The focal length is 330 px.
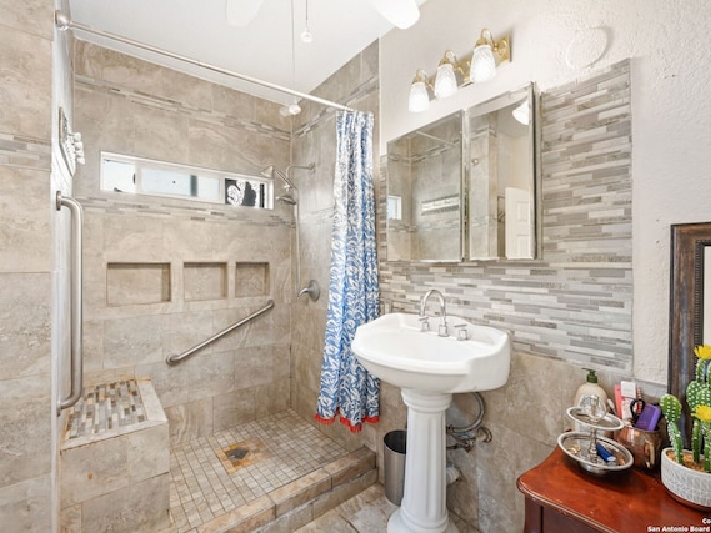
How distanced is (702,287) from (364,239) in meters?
1.40

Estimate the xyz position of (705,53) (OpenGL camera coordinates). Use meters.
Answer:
(0.97, 0.59, -0.91)

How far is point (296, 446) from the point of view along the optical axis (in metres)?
2.22

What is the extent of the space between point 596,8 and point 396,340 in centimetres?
146

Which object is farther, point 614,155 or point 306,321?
point 306,321

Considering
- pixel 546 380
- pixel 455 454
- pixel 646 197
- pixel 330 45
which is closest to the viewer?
pixel 646 197

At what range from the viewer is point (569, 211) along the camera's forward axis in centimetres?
117

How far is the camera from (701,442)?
2.84 ft

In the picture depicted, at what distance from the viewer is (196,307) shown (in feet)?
7.67

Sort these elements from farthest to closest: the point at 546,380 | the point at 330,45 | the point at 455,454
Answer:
1. the point at 330,45
2. the point at 455,454
3. the point at 546,380

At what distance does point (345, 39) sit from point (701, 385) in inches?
87.2

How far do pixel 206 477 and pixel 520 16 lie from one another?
9.07 feet

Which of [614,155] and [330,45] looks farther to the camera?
[330,45]

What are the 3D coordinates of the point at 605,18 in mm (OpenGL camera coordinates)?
(828, 824, -1088)

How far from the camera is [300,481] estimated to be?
173 cm

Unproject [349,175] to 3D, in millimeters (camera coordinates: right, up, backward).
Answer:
(-38, 541, -1943)

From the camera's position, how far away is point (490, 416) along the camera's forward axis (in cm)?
143

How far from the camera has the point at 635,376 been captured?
1.03 m

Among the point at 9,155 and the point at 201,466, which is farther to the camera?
the point at 201,466

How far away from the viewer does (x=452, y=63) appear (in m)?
1.48

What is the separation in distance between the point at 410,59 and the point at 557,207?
115cm

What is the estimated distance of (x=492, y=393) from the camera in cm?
141

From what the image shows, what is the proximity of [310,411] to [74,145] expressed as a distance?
219 cm
